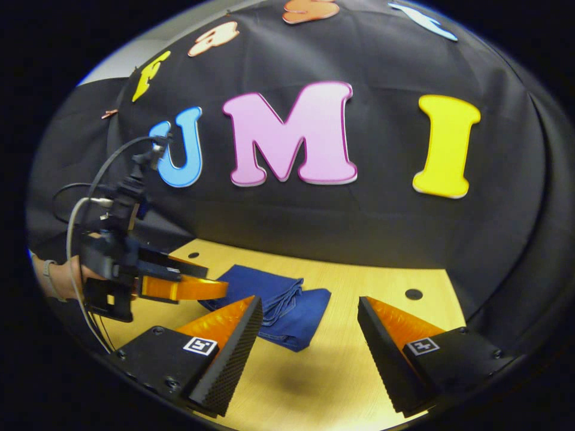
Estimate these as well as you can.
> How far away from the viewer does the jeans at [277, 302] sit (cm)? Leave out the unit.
42.2
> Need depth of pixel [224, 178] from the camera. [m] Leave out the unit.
0.608
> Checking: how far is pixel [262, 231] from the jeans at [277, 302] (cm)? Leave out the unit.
31.8
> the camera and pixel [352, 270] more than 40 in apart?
No.
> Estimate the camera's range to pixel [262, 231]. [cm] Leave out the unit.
68.2
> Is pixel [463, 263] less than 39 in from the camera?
Yes.
